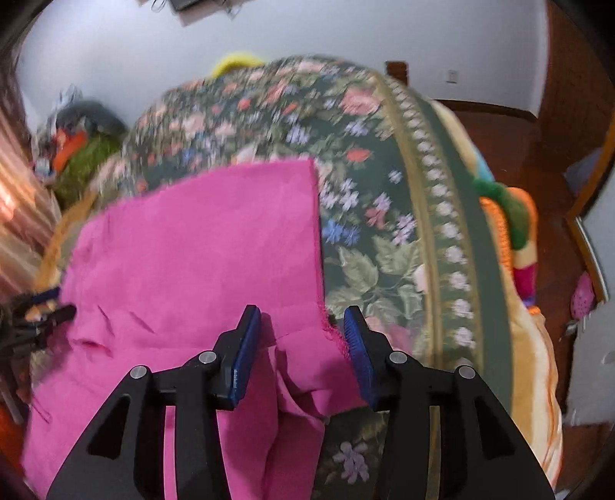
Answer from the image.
### Length of the straight line joining the surface at <424, 242> and the surface at <488, 134>? (Unit: mm)
Roughly 1510 mm.

### Which sits closer to the camera, the surface at <197, 447> or the surface at <488, 134>, in this frame?
The surface at <197, 447>.

### Which is the closer of the two, the surface at <361, 235> or the surface at <184, 195>?
The surface at <361, 235>.

### How far into the scene is the surface at <424, 242>, counting from the camera? (Unit: mm)
Roughly 151 mm.

